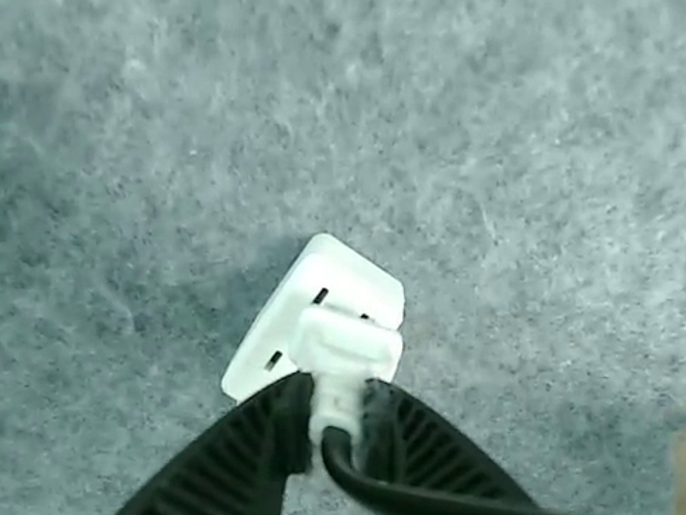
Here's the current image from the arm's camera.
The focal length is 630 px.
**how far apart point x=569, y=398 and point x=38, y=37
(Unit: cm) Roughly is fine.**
Approximately 16cm

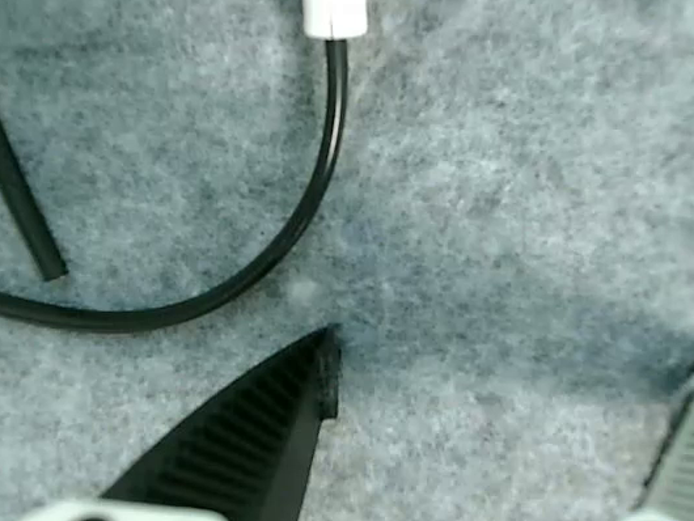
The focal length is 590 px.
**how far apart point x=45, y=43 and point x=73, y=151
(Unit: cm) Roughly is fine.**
Approximately 2cm

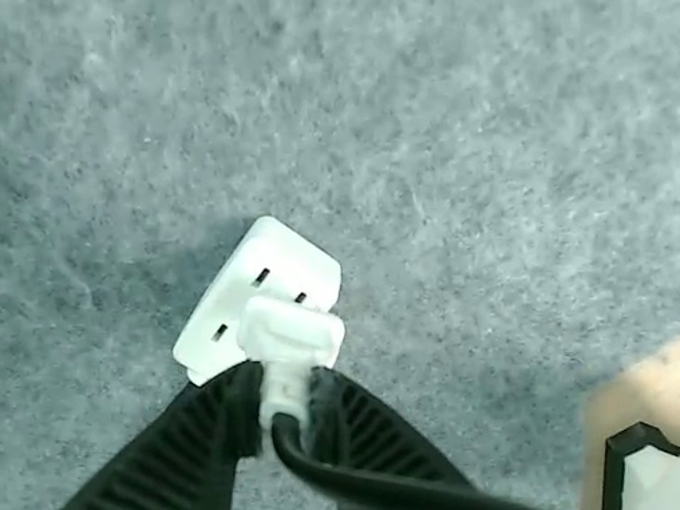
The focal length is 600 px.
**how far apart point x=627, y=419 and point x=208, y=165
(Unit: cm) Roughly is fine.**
Approximately 15cm

